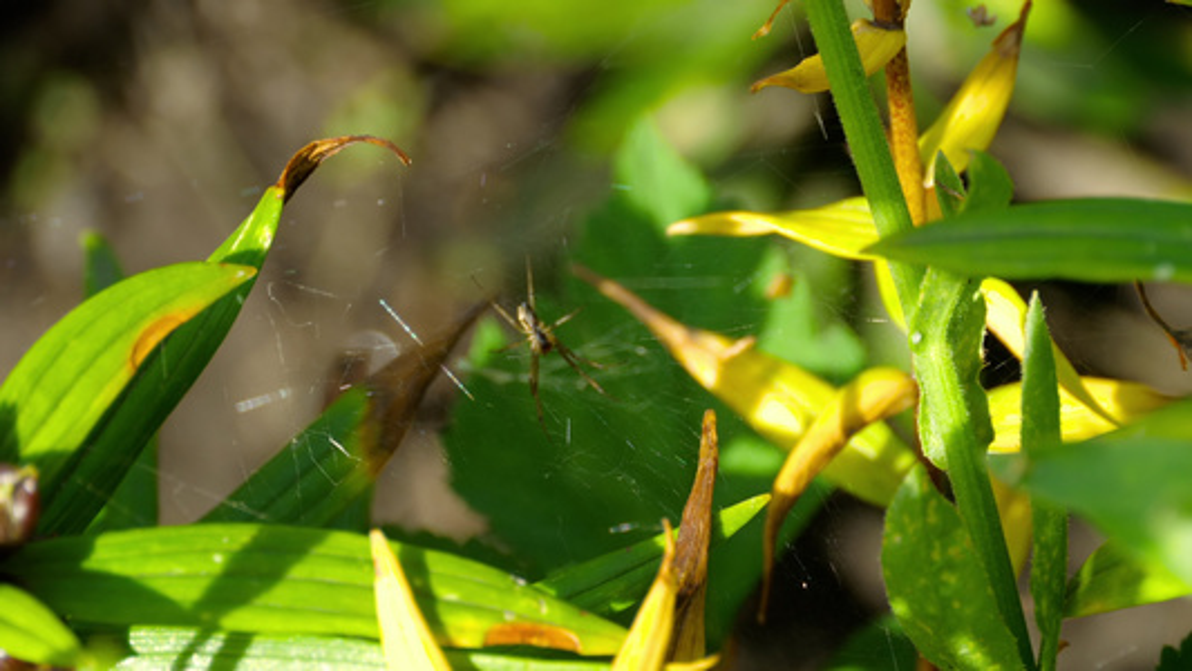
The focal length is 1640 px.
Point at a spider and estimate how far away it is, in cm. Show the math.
Position in the image: (544, 341)
Edge pixels: (526, 260), (604, 394)
Span in the image = √((604 − 526)² + (394 − 260)²) = 155 px
Actual span ≈ 2.1 cm
Depth = focal length × actual span ÷ span in the image = 1640 × 2.1 ÷ 155 = 22.2 cm
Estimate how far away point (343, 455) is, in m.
0.200
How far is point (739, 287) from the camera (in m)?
0.223
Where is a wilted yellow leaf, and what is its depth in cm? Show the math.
Position in the image: (828, 443)
Edge pixels: (759, 618), (888, 370)
Span in the image = √((888 − 759)² + (618 − 370)²) = 280 px
Actual span ≈ 3.1 cm
Depth = focal length × actual span ÷ span in the image = 1640 × 3.1 ÷ 280 = 18.2 cm
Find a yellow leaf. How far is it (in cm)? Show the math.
Position in the image: (770, 397)
Edge pixels: (578, 267), (900, 482)
Span in the image = √((900 − 578)² + (482 − 267)²) = 387 px
Actual span ≈ 4.5 cm
Depth = focal length × actual span ÷ span in the image = 1640 × 4.5 ÷ 387 = 19.1 cm
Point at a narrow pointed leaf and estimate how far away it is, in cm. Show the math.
Position in the image: (180, 352)
Edge pixels: (54, 531), (341, 137)
Span in the image = √((341 − 54)² + (531 − 137)²) = 487 px
Actual span ≈ 5.5 cm
Depth = focal length × actual span ÷ span in the image = 1640 × 5.5 ÷ 487 = 18.5 cm
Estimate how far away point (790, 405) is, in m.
0.188
